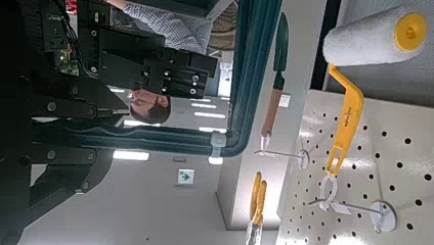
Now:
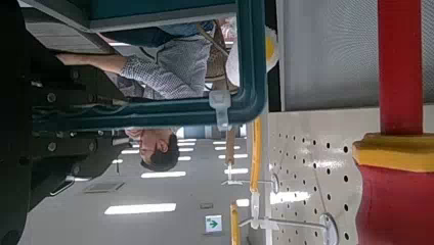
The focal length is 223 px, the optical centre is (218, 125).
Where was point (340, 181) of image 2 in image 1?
[417, 177]
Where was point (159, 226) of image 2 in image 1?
[131, 173]
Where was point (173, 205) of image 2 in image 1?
[146, 155]
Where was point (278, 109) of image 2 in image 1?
[320, 87]
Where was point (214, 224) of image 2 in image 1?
[186, 177]
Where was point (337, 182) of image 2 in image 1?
[412, 177]
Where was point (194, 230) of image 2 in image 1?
[167, 180]
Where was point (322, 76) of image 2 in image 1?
[401, 66]
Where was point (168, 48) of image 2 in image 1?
out of view
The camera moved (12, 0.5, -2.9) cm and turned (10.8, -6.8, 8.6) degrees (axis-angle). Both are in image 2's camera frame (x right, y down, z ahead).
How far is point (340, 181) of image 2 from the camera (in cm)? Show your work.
In image 1: (417, 177)
Lens distortion: small
Corrected for the turn = (417, 177) rotated by (-10.8, 6.8, -8.6) degrees = (495, 195)
Shift in x = 495 - 340 = 155 px
Pixels from centre = 495 - 218 = 277 px
Depth = (focal length × move right - pixels from centre × move ahead) / shift = (223 × 12 - 277 × (-2.9)) / 155 = (2676 - (-803.3)) / 155 = 3479.3 / 155 = 22.4 cm
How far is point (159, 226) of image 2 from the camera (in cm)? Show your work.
In image 1: (131, 173)
Lens distortion: small
Corrected for the turn = (131, 173) rotated by (-10.8, 6.8, -8.6) degrees = (167, 228)
Shift in x = 167 - 159 = 8 px, too small to triangulate
Depth by eye ≈ 296.5 cm
